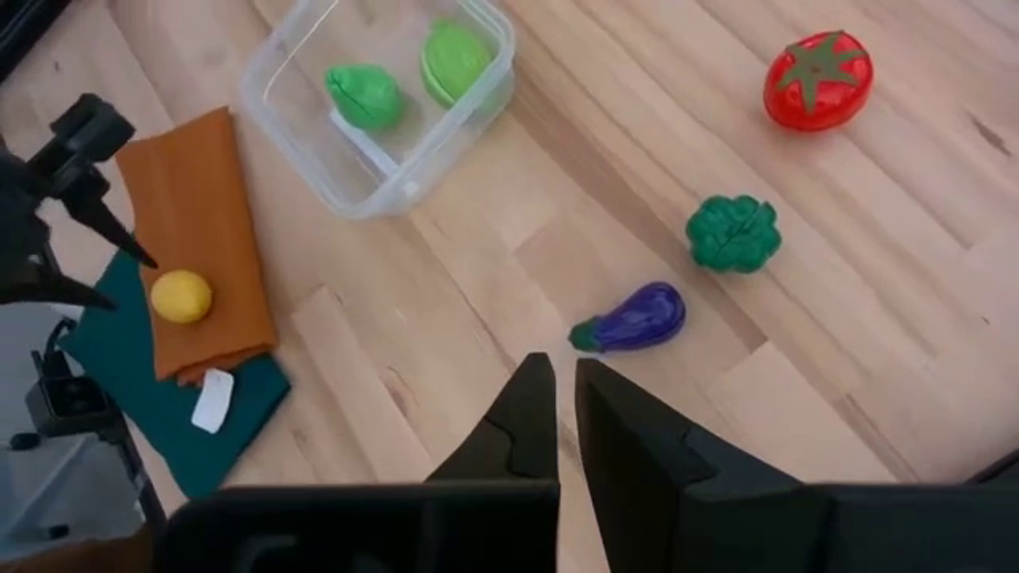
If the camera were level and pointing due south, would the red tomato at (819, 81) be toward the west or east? west
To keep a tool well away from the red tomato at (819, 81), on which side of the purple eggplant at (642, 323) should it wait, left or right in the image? left
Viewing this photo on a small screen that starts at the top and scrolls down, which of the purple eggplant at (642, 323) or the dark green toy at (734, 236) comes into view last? the purple eggplant
